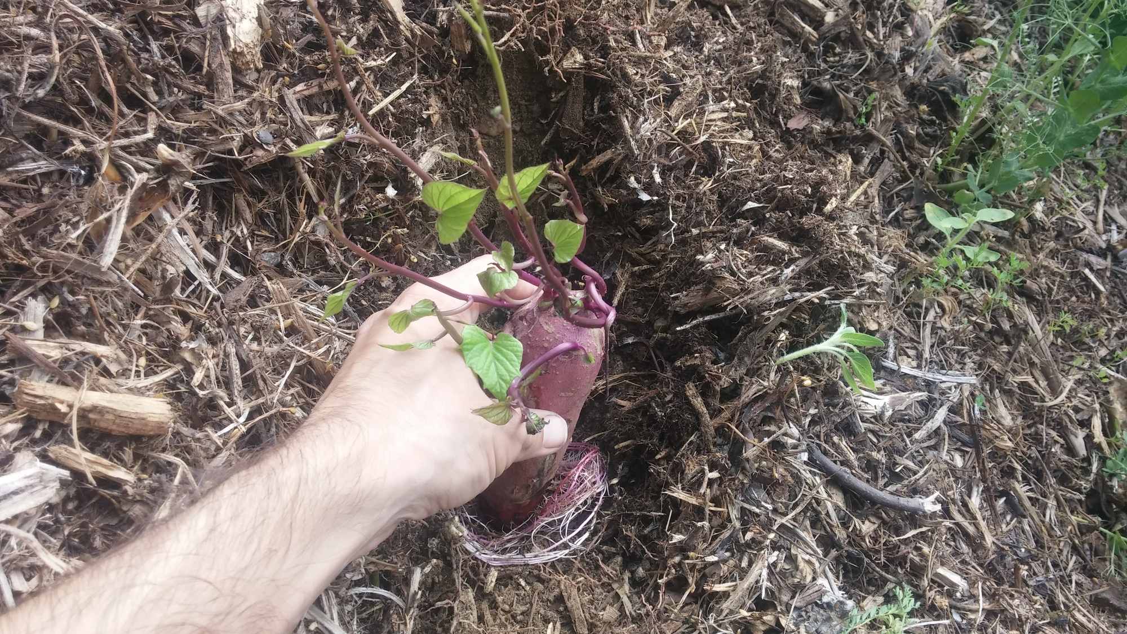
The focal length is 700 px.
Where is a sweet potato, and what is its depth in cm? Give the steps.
Location: (544, 395)
Opposite edges: (515, 519), (567, 320)
Apparent size = √((567 − 515)² + (519 − 320)²) = 206 px
Physical size ≈ 12.9 cm
Depth = focal length × physical size ÷ apparent size = 700 × 12.9 ÷ 206 = 43.8 cm
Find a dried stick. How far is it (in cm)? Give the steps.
Location: (869, 490)
Opposite edges: (806, 450), (932, 512)
Apparent size = √((932 − 806)² + (512 − 450)²) = 140 px
Physical size ≈ 9.7 cm
Depth = focal length × physical size ÷ apparent size = 700 × 9.7 ÷ 140 = 48.5 cm
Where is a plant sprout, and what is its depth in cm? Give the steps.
Location: (844, 353)
Opposite edges: (780, 357), (871, 364)
Apparent size = √((871 − 780)² + (364 − 357)²) = 91 px
Physical size ≈ 6.0 cm
Depth = focal length × physical size ÷ apparent size = 700 × 6.0 ÷ 91 = 46.2 cm
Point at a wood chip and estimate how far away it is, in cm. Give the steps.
Location: (97, 408)
Opposite edges: (14, 396), (171, 421)
Apparent size = √((171 − 14)² + (421 − 396)²) = 159 px
Physical size ≈ 8.6 cm
Depth = focal length × physical size ÷ apparent size = 700 × 8.6 ÷ 159 = 37.9 cm
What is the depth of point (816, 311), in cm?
49.1
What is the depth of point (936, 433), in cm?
51.6
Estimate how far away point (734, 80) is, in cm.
54.6
